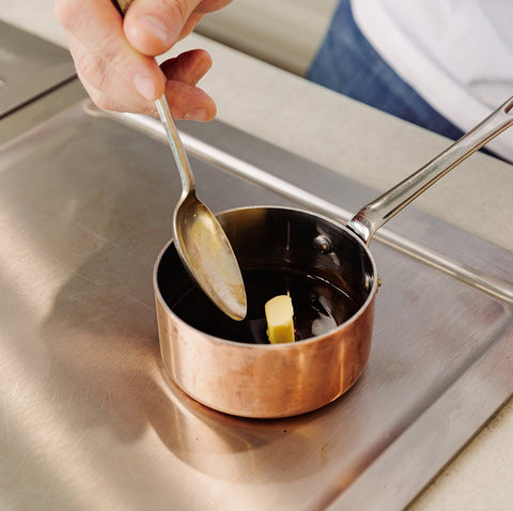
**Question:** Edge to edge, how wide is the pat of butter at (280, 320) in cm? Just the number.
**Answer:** 1.3

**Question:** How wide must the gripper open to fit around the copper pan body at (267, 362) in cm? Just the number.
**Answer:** 12.0

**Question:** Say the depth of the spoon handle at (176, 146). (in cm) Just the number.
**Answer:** 66.5

